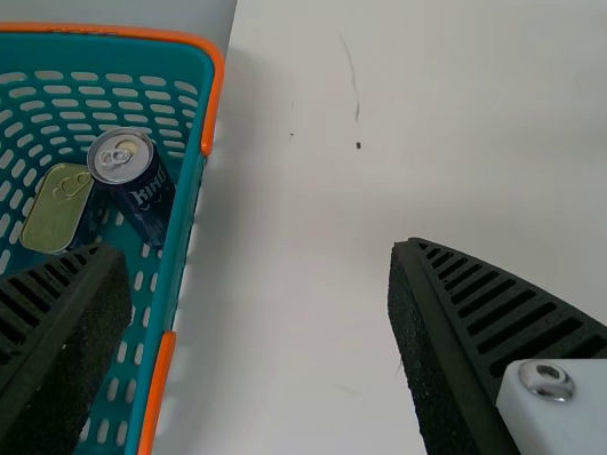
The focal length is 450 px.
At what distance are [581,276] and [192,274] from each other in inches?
11.62

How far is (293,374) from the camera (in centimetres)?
31.2

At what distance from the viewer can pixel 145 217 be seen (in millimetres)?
406

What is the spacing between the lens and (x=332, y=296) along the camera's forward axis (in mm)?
333

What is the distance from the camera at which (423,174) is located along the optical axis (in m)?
0.375

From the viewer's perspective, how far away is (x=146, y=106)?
442mm

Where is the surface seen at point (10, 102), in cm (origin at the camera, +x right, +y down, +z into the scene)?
(-29.2, -12.5, 42.8)

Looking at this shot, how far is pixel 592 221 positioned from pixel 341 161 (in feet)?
0.680

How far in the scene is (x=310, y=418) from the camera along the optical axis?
0.988 ft

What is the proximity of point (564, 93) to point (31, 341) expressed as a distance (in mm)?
463

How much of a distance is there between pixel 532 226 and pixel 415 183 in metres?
0.097

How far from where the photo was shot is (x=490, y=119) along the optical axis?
1.304ft

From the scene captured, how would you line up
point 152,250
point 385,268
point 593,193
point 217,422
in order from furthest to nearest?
point 152,250, point 593,193, point 385,268, point 217,422

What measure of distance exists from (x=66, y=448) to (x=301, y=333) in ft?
0.797

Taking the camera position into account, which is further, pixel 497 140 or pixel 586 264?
pixel 497 140

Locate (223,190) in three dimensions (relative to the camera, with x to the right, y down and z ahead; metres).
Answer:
(-0.066, -0.031, 0.364)

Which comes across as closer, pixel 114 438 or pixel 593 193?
pixel 593 193

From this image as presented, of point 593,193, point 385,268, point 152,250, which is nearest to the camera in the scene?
point 385,268

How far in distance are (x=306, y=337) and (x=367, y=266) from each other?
7.0cm

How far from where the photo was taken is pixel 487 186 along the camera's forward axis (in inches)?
14.64

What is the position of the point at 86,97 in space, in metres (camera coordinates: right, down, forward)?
(-0.220, -0.131, 0.437)

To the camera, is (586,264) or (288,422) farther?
(586,264)

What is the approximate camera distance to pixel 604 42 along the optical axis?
0.435m
